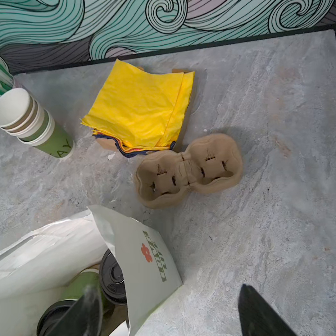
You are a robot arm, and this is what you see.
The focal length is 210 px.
L/R offset to the brown pulp cup carrier near (188,171): 4.3 cm right
the white paper bag near (146,250) side relative to gripper (left/right): Left
